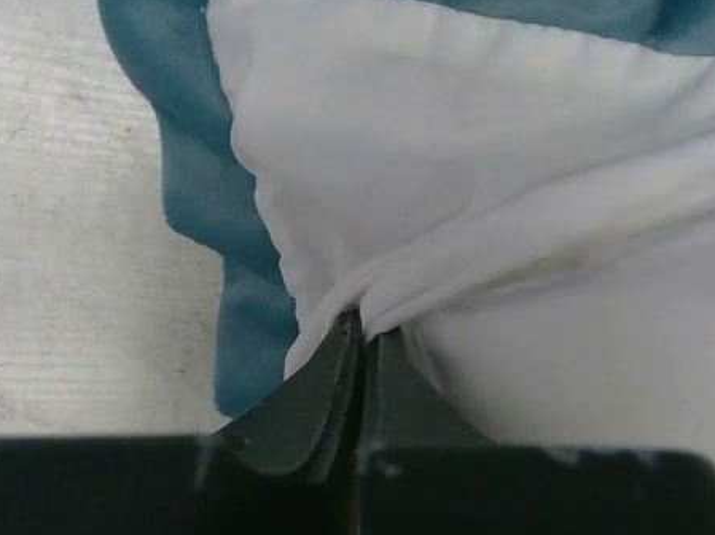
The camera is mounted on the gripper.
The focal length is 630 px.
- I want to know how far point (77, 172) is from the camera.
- About 208 mm
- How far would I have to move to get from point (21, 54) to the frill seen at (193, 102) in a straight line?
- About 70 mm
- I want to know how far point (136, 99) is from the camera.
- About 208 mm
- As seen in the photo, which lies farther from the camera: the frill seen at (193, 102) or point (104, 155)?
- Point (104, 155)
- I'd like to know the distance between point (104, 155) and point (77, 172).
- About 10 mm
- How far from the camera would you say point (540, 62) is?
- About 171 mm
